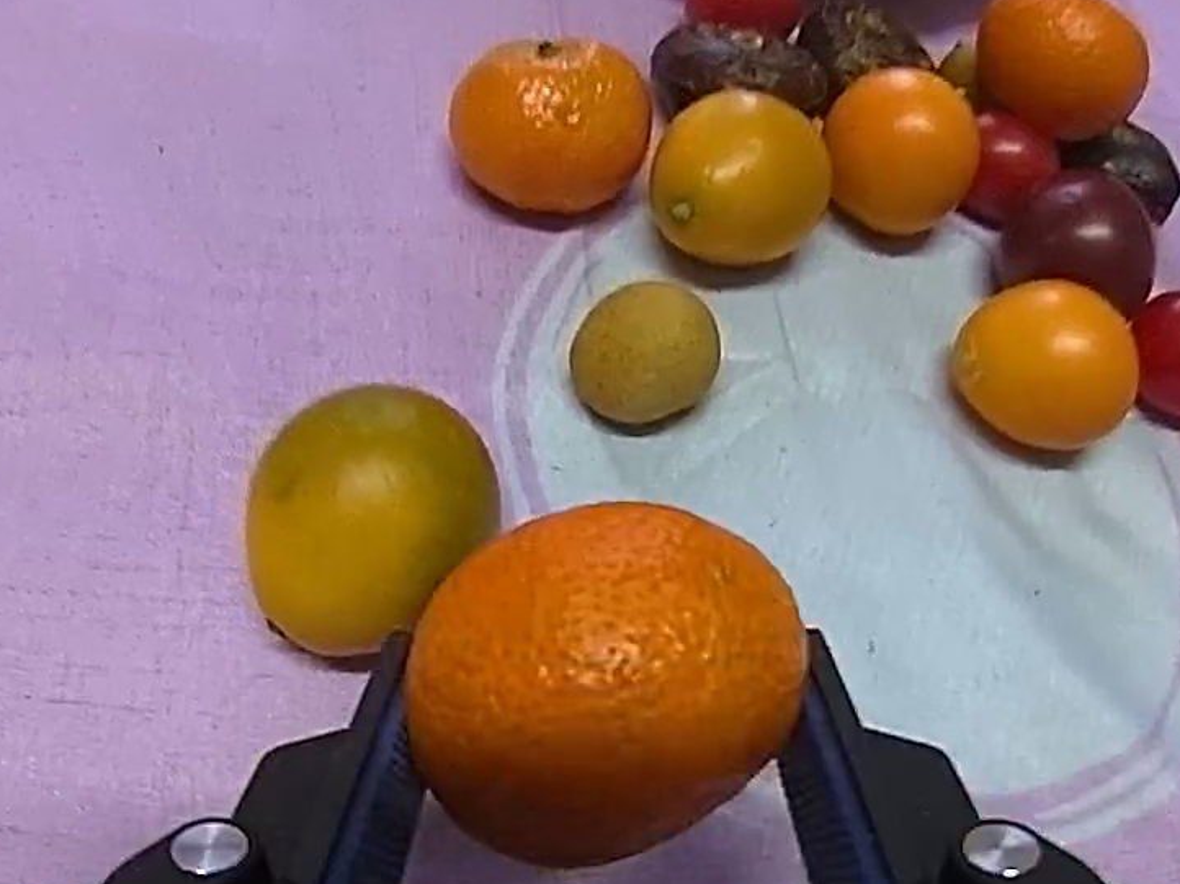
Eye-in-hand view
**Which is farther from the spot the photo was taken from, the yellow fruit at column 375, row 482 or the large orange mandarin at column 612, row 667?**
Farther: the yellow fruit

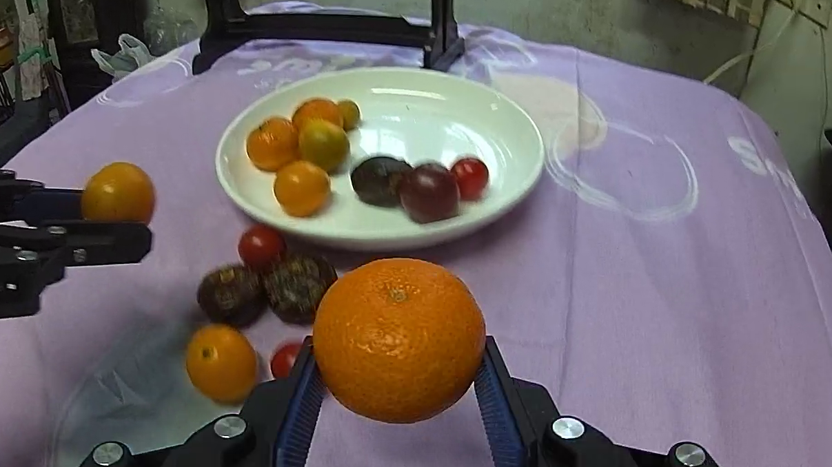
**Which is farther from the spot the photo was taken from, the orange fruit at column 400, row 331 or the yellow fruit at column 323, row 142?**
Farther: the yellow fruit

